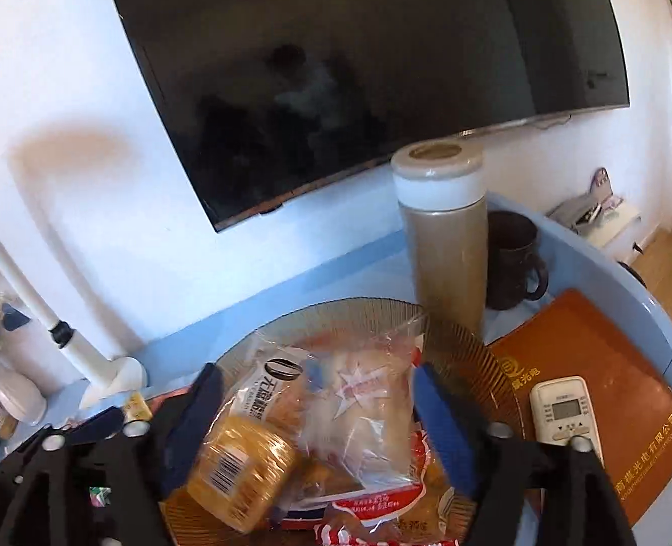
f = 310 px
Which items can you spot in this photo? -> There is a wall-mounted screen, a tumbler, a dark mug, a bowl of packaged snacks, a brown folder, a small white remote and a white stand.
Compare the surface at (342, 84) with the surface at (235, 55): which one is closer to the camera? -> surface at (235, 55)
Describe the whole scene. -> A blue surface stands against a white wall beneath a large dark screen. On it are a see-through amber bowl filled with wrapped snacks, a tall tumbler, a dark mug and a brown folder with a white remote on it. Dark gripper fingers with blue pads reach in from the bottom of the view.
Let me know the depth of the point near (283, 369). In inches, please. Roughly is fine. -> 10
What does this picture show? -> It shows a robot gripper reaching over a bowl of packaged snacks on a blue surface below a wall-mounted screen.
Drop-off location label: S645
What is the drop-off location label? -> The drop-off location label is S645.
From the camera's point of view, is the surface at (117, 286) more than 9 inches away? Reply YES or NO. -> YES
Let me know the depth of the surface at (218, 227). In inches, please. Roughly is fine. -> 12
